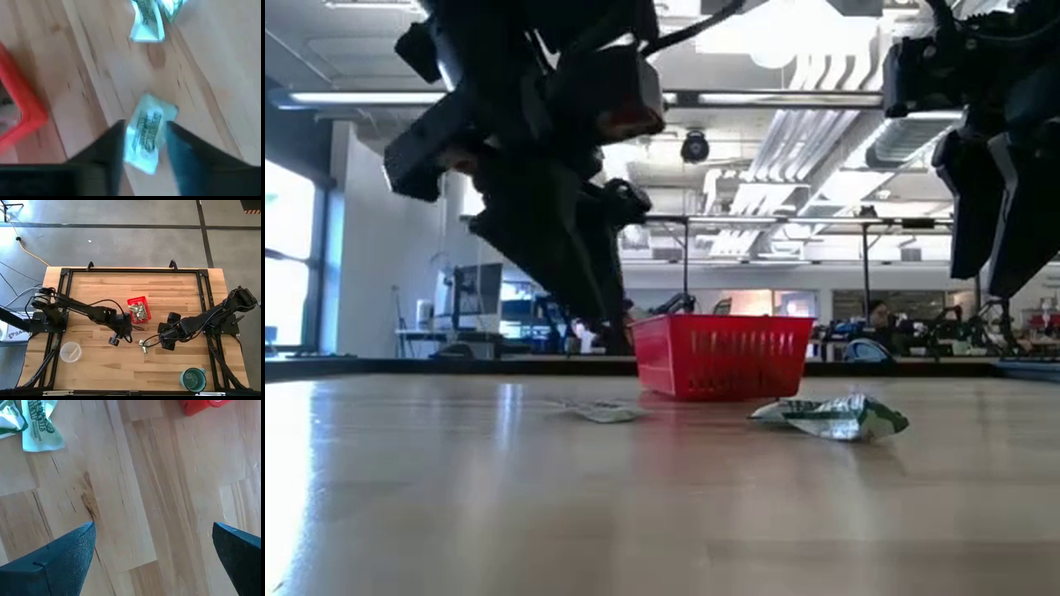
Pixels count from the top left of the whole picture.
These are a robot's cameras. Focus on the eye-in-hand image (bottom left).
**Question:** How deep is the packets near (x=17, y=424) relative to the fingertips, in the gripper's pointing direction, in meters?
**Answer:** 0.067

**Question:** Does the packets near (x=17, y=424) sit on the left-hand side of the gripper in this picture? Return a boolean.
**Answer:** True

